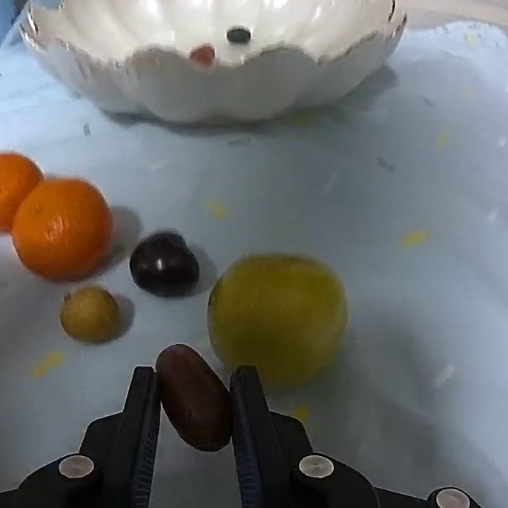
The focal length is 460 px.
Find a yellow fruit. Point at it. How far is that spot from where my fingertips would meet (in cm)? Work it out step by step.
Where the fingertips would meet: at (197, 382), depth ≈ 12.9 cm
Yellow fruit: at (276, 309), depth ≈ 13.6 cm
Ahead = object depth − fingertip depth = 13.6 − 12.9 = 0.7 cm
Right of the fingertips ≈ 2.4 cm
Down from the fingertips ≈ -2.0 cm
Straight-line distance = √(ahead² + right² + down²) = √(0.7² + 2.4² + (-2.0)²) = 3.2 cm
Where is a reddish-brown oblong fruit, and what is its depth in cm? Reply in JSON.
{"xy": [197, 403], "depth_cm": 10.5}
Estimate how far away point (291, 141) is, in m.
0.270
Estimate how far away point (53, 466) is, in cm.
7.3
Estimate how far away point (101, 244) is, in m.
0.192
